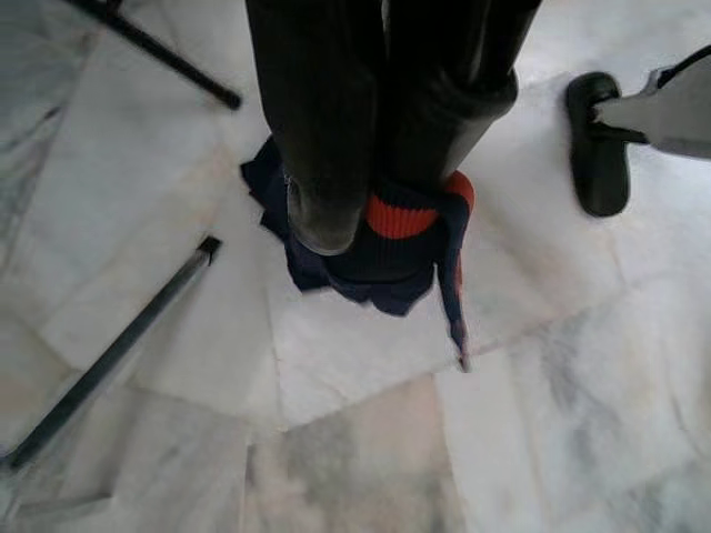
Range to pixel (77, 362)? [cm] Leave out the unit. 60.2
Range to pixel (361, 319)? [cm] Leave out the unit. 59.7
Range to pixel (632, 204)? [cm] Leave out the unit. 58.7
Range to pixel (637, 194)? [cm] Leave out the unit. 58.6
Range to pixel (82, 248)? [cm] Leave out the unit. 59.2
